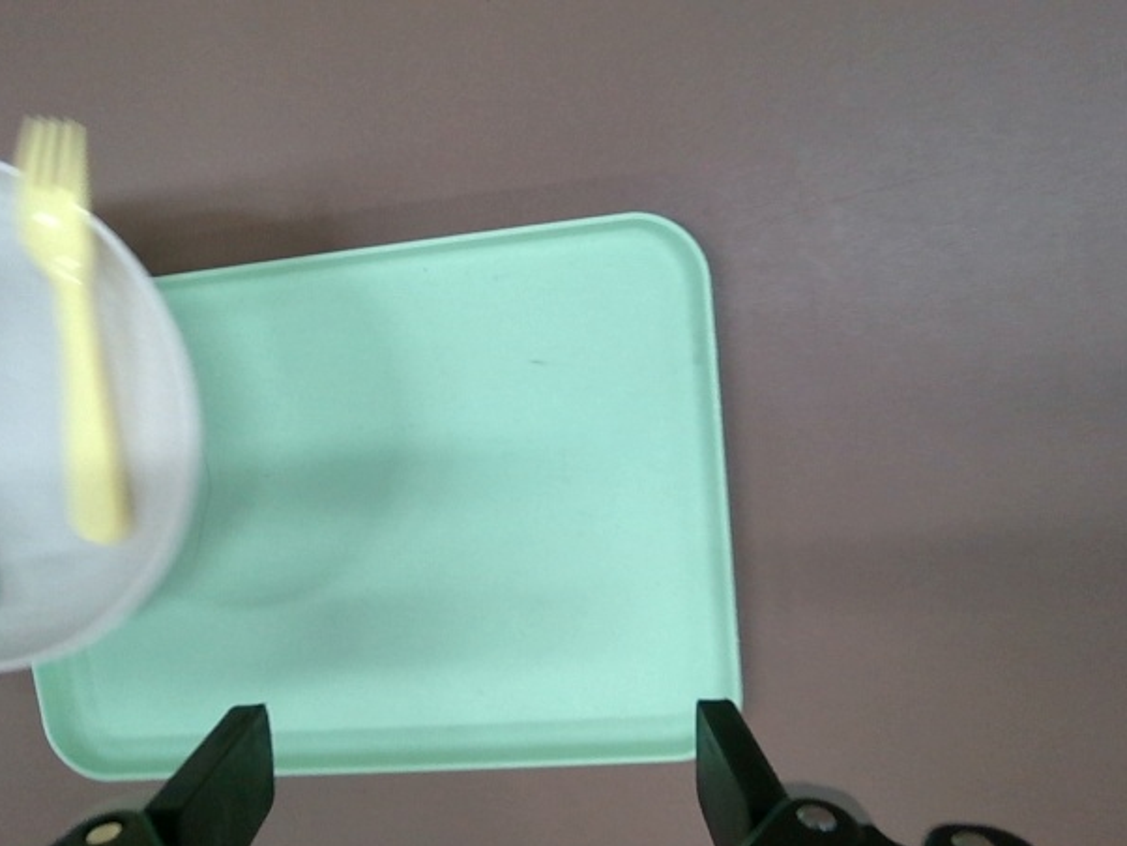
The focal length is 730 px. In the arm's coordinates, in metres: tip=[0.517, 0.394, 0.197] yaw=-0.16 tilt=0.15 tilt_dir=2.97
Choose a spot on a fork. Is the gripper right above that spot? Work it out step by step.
Fork: at (92, 416)
Where the gripper would land: (564, 530)
Error right in the picture ≈ -0.213 m
Error up in the picture ≈ 0.060 m
Picture right, in the arm's axes = (cos(yaw), sin(yaw)) = (cos(-0.16), sin(-0.16)) = (0.987, -0.159)
Picture up, in the arm's axes = (-sin(yaw), cos(yaw)) = (0.159, 0.987)
Move = error right × picture right + error up × picture up = -0.213 × (0.987, -0.159) + 0.060 × (0.159, 0.987) = (-0.201, 0.093) m
Target = tip + move = (0.517, 0.394) + (-0.201, 0.093) = (0.316, 0.487) m
Distance to move = √((-0.201)² + 0.093²) = 0.221 m
Lined up (within 0.02 m)? 0.221 ≥ 0.02, so no
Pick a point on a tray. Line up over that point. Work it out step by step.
Tray: at (455, 556)
Where the gripper would land: (564, 530)
Error right in the picture ≈ -0.054 m
Error up in the picture ≈ -0.014 m
Picture right, in the arm's axes = (cos(yaw), sin(yaw)) = (cos(-0.16), sin(-0.16)) = (0.987, -0.159)
Picture up, in the arm's axes = (-sin(yaw), cos(yaw)) = (0.159, 0.987)
Move = error right × picture right + error up × picture up = -0.054 × (0.987, -0.159) + (-0.014) × (0.159, 0.987) = (-0.056, -0.005) m
Target = tip + move = (0.517, 0.394) + (-0.056, -0.005) = (0.461, 0.389) m
Distance to move = √((-0.056)² + (-0.005)²) = 0.056 m
Lined up already (within 0.02 m)? 0.056 ≥ 0.02, so no
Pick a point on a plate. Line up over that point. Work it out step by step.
Plate: at (64, 588)
Where the gripper would land: (564, 530)
Error right in the picture ≈ -0.234 m
Error up in the picture ≈ -0.023 m
Picture right, in the arm's axes = (cos(yaw), sin(yaw)) = (cos(-0.16), sin(-0.16)) = (0.987, -0.159)
Picture up, in the arm's axes = (-sin(yaw), cos(yaw)) = (0.159, 0.987)
Move = error right × picture right + error up × picture up = -0.234 × (0.987, -0.159) + (-0.023) × (0.159, 0.987) = (-0.235, 0.015) m
Target = tip + move = (0.517, 0.394) + (-0.235, 0.015) = (0.282, 0.409) m
Distance to move = √((-0.235)² + 0.015²) = 0.235 m
Lined up already (within 0.02 m)? 0.235 ≥ 0.02, so no
